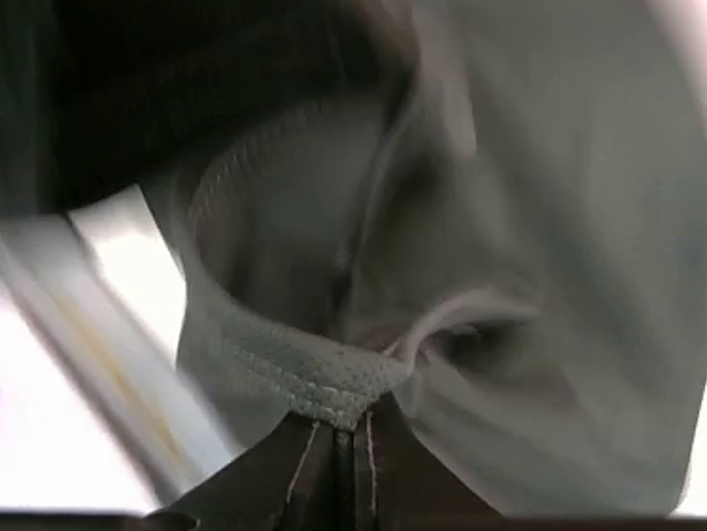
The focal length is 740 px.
Q1. I'd like the distance from the camera to the spot at (670, 205). Measure in m. Reply in plain English.
A1. About 0.32 m.

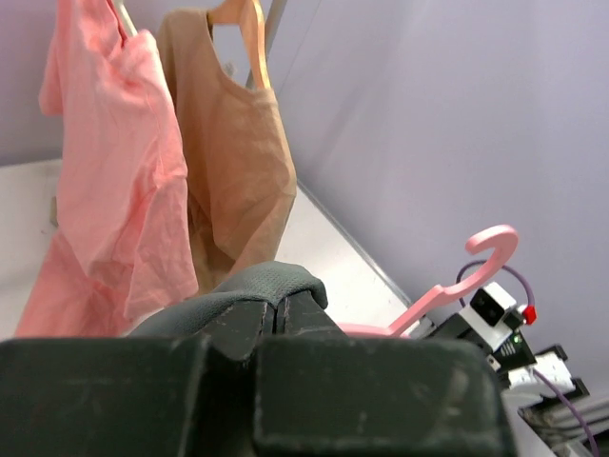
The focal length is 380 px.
Q2. I'd like the distance from the camera to the spot at (320, 62). Measure in m. Reply in plain English.
A2. About 0.94 m.

